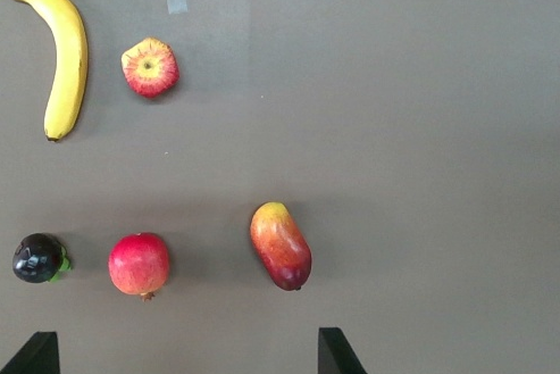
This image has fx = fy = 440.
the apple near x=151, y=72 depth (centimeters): 51.5
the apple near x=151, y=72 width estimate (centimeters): 6.3
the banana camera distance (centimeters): 51.7
